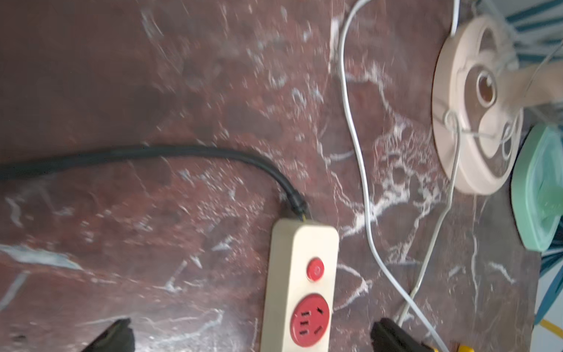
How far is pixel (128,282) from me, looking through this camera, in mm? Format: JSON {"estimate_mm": 142}
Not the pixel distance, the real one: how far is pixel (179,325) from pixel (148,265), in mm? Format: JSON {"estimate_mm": 46}
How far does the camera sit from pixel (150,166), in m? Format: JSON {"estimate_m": 0.151}
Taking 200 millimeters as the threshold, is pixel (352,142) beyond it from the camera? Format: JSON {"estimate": true}
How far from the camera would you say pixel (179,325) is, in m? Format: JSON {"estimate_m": 0.158}
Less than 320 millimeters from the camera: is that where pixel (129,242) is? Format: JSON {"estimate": true}
